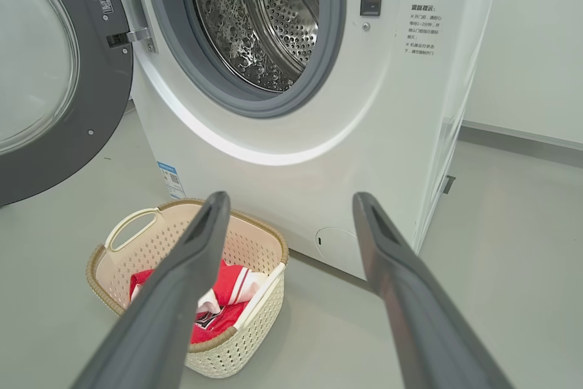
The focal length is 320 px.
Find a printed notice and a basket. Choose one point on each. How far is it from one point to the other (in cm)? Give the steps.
Printed notice: pixel (423, 21), depth ~ 29.5 cm
Basket: pixel (255, 248), depth ~ 53.7 cm
Gap across the image ~ 30.7 cm
Depth gap = 53.7 - 29.5 = 24.2 cm
Total distance = sqrt(gap across the image**2 + depth gap**2) = sqrt(30.7**2 + 24.2**2) = 39.1 cm
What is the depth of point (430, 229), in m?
0.687
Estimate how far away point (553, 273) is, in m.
0.568
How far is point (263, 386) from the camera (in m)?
0.460
